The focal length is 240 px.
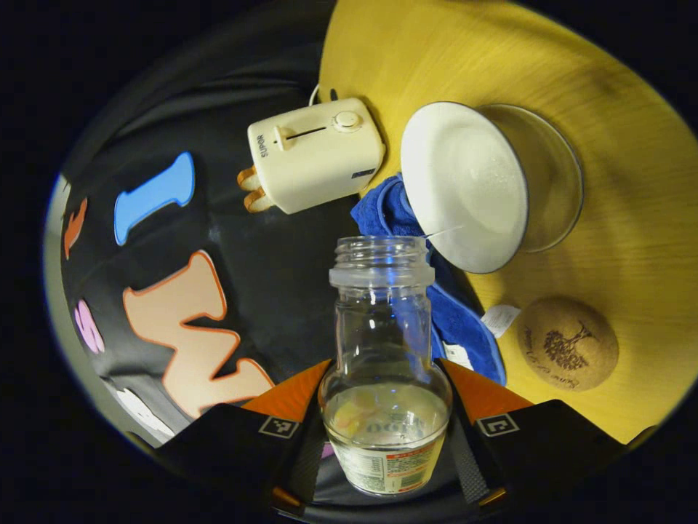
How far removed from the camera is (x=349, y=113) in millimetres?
234

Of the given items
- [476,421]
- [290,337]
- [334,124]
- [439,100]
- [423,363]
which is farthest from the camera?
[290,337]

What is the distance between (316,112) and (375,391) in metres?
0.321

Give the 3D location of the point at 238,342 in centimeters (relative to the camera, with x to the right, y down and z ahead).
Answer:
(-22.1, 17.3, 39.5)

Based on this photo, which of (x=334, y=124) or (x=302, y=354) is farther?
(x=302, y=354)

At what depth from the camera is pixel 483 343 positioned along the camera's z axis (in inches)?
8.31

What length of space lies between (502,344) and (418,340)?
186 millimetres

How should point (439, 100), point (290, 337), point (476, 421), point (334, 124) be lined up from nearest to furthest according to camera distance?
point (476, 421) → point (439, 100) → point (334, 124) → point (290, 337)

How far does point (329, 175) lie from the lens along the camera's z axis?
10.59 inches

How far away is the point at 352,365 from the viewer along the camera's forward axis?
89 mm

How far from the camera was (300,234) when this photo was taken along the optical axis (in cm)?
42.7

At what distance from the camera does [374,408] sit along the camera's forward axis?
0.244 feet

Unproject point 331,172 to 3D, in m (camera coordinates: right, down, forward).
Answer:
(-0.025, -0.123, 0.266)

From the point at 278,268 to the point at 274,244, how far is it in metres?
0.051

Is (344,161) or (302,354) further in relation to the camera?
(302,354)

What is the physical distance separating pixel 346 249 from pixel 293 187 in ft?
0.718

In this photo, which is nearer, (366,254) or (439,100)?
(366,254)

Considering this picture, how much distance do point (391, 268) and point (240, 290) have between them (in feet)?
1.307

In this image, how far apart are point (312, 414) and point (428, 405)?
0.159 ft

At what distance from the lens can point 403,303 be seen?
0.082 metres

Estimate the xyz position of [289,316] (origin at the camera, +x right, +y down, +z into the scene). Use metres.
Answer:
(-0.114, 0.116, 0.419)

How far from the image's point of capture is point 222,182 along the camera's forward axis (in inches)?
16.65

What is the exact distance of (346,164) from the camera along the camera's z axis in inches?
10.31
